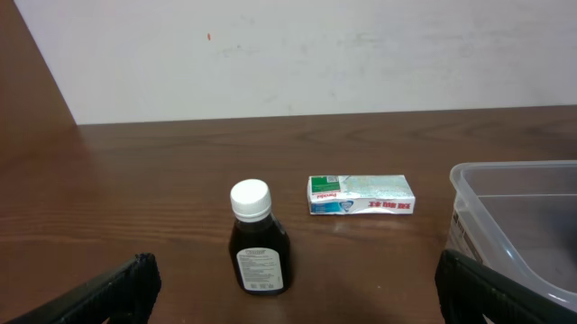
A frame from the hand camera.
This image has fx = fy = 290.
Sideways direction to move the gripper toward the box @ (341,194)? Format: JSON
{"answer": "right"}
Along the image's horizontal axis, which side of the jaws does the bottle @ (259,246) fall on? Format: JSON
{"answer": "left"}
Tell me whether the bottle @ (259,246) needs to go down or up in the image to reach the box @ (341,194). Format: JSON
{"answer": "up"}
